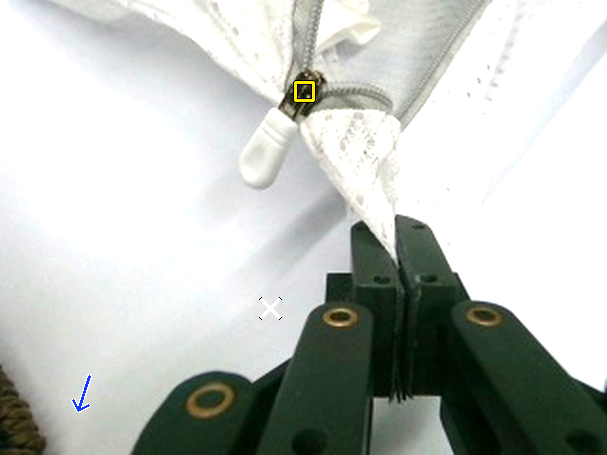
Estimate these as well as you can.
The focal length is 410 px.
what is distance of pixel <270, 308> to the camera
The range from the camera to pixel <270, 308> is 11.3 centimeters.
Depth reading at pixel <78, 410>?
The depth at pixel <78, 410> is 10.6 centimeters.
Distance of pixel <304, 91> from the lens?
In this image, the depth of pixel <304, 91> is roughly 9.9 centimeters.
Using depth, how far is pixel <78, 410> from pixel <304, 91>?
Going straight from pixel <78, 410> to pixel <304, 91> covers 9.5 centimeters.
